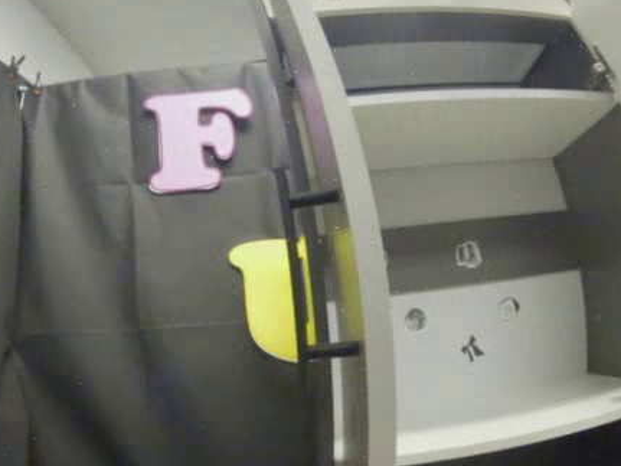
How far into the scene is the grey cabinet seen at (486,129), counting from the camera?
Approx. 69.3cm.

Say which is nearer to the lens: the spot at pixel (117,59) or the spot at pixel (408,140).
The spot at pixel (408,140).

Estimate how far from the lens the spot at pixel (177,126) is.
Approx. 119.1cm.

